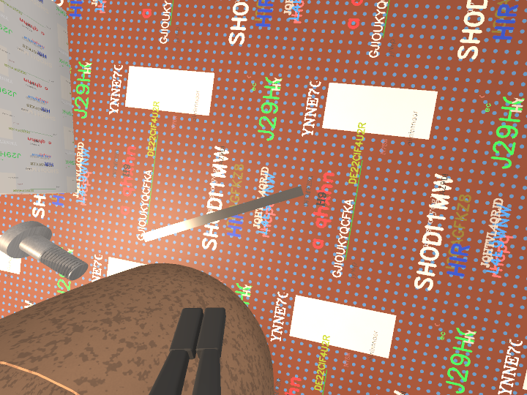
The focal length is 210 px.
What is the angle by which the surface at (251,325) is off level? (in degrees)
84
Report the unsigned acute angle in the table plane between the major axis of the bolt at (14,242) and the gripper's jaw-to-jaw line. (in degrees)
28
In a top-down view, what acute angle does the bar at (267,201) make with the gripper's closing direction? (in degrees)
17
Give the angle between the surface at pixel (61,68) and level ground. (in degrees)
90
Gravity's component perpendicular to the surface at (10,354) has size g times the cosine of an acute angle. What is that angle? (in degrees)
90
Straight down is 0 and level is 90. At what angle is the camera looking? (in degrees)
8
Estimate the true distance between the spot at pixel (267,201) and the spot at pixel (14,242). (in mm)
255
